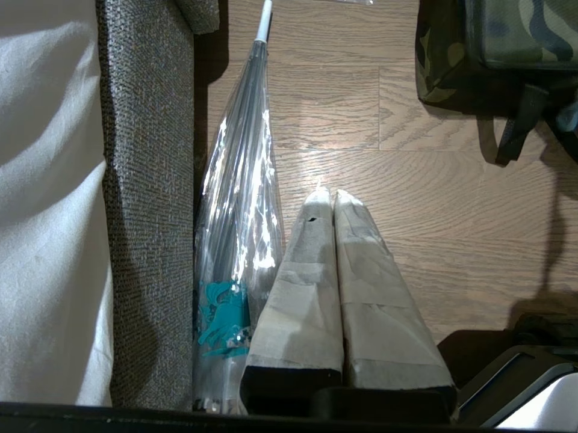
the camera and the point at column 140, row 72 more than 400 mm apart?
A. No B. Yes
A

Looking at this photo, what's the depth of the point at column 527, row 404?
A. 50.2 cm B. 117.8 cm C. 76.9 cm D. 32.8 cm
D

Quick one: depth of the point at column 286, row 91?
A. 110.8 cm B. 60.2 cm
B

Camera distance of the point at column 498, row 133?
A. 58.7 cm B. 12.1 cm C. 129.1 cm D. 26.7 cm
A

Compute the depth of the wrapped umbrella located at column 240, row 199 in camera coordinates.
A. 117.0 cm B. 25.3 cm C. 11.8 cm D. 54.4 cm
D

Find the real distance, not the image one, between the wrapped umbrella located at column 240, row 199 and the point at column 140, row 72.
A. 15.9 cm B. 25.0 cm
B

